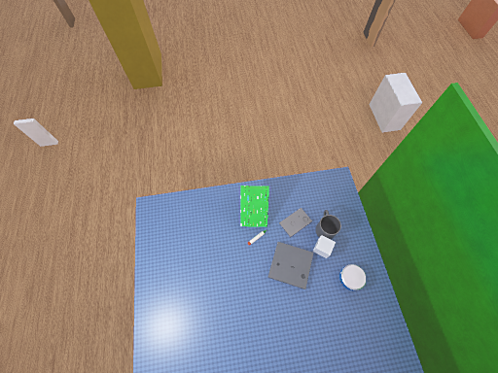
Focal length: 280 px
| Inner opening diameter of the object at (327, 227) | 7 cm |
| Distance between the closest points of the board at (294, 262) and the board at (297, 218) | 3 cm |
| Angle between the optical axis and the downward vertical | 26° |
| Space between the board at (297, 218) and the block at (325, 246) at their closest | 6 cm |
